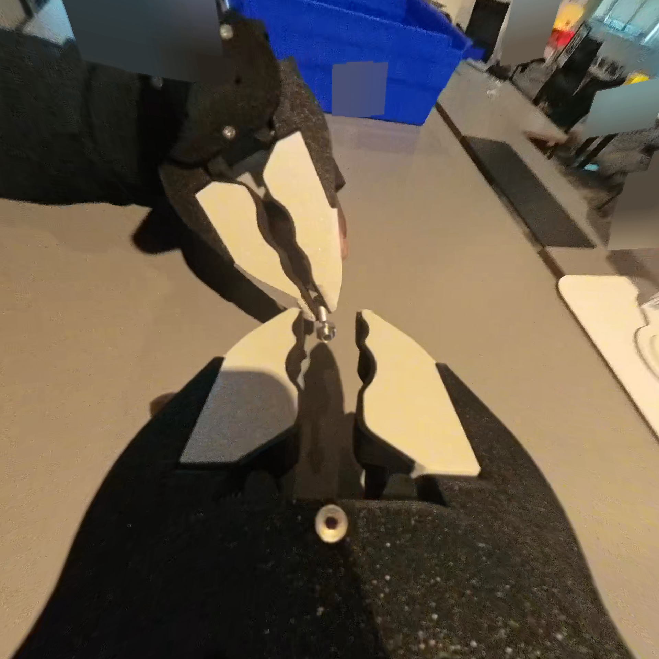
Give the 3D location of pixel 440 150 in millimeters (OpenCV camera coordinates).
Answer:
(166, -268, 414)

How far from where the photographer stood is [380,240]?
28.4cm

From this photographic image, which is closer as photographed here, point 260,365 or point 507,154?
point 260,365

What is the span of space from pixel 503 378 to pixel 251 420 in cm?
22.9

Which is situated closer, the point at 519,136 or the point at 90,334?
the point at 90,334

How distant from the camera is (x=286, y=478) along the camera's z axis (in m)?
0.161

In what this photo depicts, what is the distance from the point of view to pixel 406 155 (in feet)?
1.266

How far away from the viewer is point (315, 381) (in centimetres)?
19.4

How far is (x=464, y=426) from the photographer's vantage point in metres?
0.070

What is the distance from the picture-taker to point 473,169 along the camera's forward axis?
407mm

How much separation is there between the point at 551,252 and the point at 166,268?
42.3 cm

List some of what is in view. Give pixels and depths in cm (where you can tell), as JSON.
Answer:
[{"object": "white board", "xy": [605, 338], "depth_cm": 27.6}, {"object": "dark mat", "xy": [527, 196], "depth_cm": 40.3}, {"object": "blue bin", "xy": [356, 53]}, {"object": "bolt", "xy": [322, 315], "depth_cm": 15.5}, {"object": "beige table", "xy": [428, 213], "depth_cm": 32.6}]

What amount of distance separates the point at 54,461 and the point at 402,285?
0.264 meters

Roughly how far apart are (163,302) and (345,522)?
7.92 inches

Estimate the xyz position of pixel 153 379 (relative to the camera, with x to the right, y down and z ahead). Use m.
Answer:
(-0.109, 0.031, 0.172)

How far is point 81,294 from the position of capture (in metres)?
0.189

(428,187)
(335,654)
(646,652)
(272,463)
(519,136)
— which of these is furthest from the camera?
(519,136)

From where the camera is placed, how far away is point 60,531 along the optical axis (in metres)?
0.130
